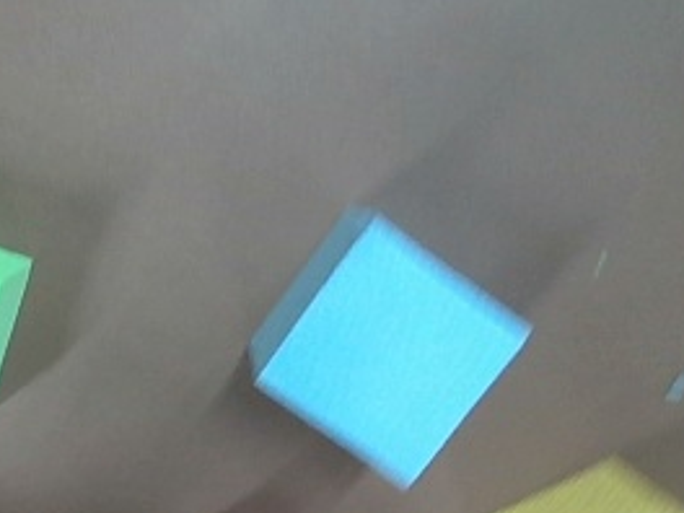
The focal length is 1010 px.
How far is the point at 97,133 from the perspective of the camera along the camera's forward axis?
0.34 metres

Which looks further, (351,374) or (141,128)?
(141,128)

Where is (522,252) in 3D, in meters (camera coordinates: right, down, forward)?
(0.062, -0.001, 0.370)

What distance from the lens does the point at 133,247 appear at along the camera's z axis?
35.1 centimetres

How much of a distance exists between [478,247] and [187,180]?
4.14 inches

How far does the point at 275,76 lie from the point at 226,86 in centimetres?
1.7

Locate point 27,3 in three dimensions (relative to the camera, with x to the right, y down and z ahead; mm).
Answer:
(-107, -86, 336)

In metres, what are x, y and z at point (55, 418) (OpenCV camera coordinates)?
(-0.105, 0.059, 0.354)

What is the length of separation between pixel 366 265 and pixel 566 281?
0.10 meters

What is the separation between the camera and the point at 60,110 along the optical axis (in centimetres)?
34.1

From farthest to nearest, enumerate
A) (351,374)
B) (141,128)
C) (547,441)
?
(547,441) → (141,128) → (351,374)

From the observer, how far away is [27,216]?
344mm

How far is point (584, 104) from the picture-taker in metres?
0.37

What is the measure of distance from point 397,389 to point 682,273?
0.13 meters

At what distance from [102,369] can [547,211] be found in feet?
0.55

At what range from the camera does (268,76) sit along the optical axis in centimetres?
35.0

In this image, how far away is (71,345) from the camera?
13.86 inches

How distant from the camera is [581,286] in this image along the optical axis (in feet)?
1.23

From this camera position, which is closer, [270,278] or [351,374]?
[351,374]

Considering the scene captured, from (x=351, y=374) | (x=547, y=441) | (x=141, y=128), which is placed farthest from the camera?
(x=547, y=441)

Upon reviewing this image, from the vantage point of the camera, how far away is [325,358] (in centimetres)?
30.4

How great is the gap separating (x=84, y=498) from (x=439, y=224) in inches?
6.44
